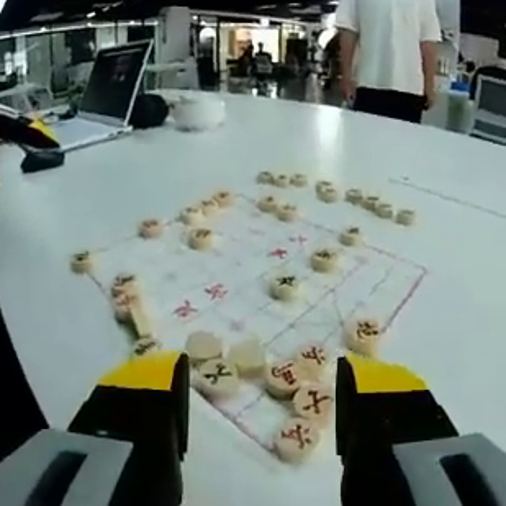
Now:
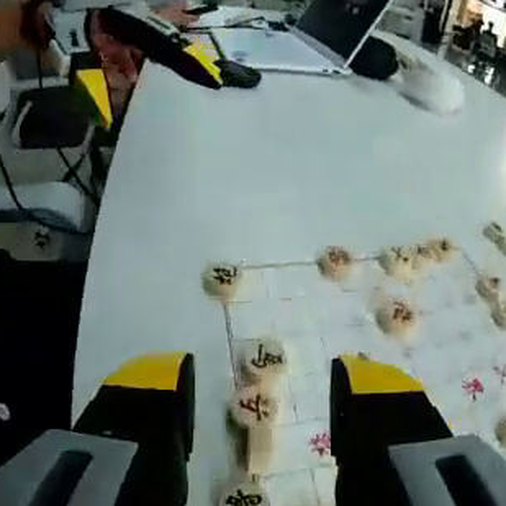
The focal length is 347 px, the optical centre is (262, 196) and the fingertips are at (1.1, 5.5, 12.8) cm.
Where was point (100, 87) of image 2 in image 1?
out of view
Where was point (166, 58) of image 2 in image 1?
[18, 136]
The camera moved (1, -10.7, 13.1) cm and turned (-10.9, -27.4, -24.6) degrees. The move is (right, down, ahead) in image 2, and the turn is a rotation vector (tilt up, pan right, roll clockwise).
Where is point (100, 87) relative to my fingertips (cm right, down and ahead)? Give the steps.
In image 1: out of view, so can't triangulate
Depth ≈ 20.6 cm
Right of the camera ≈ -10.8 cm
Down from the camera ≈ -7.3 cm
Offset = (right, down, depth) - fingertips = (-10.8, -7.3, 20.6) - (1.1, 5.5, 12.8) = (-11.9, -12.8, 7.8) cm
Is that point where the fingertips would close? no
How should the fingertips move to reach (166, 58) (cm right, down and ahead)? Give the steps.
In image 1: (18, 136)
Lens distortion: too large to triangulate
Depth ≈ 29.0 cm
Right of the camera ≈ -8.7 cm
Down from the camera ≈ -12.7 cm
Offset = (right, down, depth) - fingertips = (-8.7, -12.7, 29.0) - (1.1, 5.5, 12.8) = (-9.8, -18.2, 16.2) cm
Is that point where the fingertips would close? no
